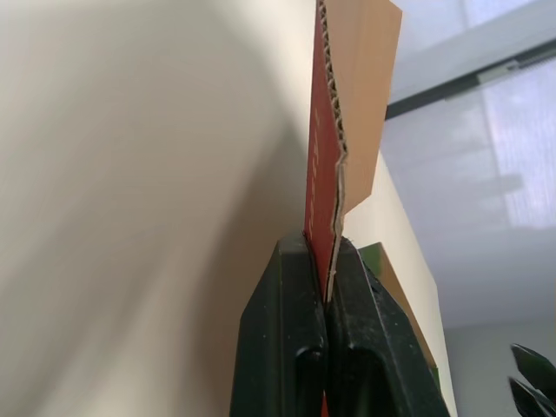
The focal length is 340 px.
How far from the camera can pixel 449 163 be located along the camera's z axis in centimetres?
89.5

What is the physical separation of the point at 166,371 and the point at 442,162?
0.913 meters

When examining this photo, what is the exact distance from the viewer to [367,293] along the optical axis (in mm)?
65

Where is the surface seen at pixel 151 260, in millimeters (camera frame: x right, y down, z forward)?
(-56, 22, 150)

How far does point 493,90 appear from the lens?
0.782 meters

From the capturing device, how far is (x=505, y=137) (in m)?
0.833

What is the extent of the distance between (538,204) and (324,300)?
1075mm

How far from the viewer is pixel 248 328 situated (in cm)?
6.1

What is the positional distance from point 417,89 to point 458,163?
0.233m

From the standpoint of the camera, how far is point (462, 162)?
0.885 metres

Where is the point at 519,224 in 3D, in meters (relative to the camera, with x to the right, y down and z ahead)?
(0.664, 0.042, 0.933)

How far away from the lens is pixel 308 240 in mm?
85

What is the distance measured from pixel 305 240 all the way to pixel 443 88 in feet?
2.782

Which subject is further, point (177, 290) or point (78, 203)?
point (177, 290)

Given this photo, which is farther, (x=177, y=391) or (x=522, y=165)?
(x=522, y=165)

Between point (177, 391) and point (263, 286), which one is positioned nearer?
point (263, 286)

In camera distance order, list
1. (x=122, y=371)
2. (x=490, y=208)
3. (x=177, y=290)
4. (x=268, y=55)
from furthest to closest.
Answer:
(x=490, y=208)
(x=268, y=55)
(x=177, y=290)
(x=122, y=371)

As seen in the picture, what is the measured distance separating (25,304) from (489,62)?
90.5cm

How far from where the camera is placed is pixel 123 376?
12.6 cm

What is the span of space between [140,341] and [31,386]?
39 mm

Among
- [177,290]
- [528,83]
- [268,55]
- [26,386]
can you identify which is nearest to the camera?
[26,386]

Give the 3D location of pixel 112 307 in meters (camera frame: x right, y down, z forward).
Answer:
(-0.064, 0.038, 0.130)

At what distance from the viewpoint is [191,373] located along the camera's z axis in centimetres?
15.3
